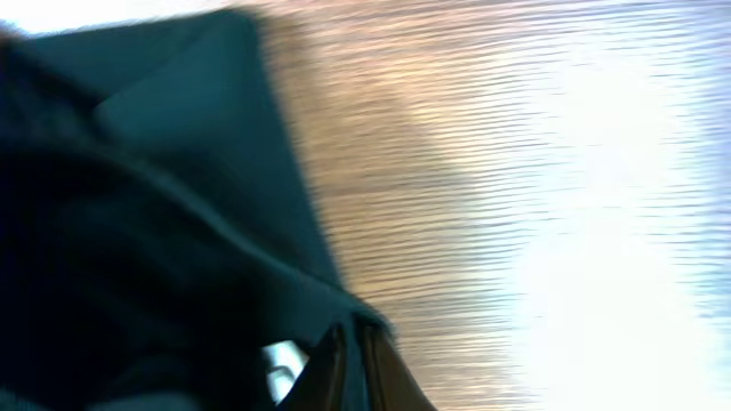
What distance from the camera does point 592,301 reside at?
0.163 metres

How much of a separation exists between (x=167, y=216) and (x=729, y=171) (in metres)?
0.222

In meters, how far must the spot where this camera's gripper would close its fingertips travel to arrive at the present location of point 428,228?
0.069

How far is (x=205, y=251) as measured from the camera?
0.510 ft

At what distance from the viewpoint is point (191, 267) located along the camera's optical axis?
158 millimetres

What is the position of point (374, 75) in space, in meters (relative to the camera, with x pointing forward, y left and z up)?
(0.133, -0.004, 0.046)

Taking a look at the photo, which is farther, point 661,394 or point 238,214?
point 661,394

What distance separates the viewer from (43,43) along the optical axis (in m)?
0.129

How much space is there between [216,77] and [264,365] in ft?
0.408

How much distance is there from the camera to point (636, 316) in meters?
0.165

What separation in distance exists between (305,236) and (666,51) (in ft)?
0.485

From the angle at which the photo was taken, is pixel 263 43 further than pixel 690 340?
No

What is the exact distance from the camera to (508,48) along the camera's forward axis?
0.422 ft

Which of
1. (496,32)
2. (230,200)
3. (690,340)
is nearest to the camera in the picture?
(496,32)

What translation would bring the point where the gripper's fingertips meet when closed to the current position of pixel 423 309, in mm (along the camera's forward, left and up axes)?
(71, -28, -12)

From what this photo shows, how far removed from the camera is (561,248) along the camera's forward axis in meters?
0.154

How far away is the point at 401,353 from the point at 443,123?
0.351ft

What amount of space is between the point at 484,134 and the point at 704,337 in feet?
0.471

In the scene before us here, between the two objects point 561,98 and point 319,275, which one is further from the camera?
point 319,275

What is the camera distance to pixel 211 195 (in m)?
0.148

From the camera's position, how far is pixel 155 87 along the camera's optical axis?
0.134 meters

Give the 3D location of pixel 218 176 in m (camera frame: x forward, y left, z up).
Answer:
(0.145, 0.056, 0.011)

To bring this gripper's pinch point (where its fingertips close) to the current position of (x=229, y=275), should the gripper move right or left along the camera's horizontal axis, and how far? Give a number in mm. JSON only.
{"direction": "left", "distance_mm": 57}

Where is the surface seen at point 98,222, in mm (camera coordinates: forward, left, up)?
(152, 109, -7)

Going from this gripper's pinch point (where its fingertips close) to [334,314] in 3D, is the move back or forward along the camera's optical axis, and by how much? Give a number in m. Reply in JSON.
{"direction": "forward", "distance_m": 0.067}

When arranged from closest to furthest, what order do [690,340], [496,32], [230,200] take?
[496,32] → [230,200] → [690,340]

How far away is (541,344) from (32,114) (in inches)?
9.13
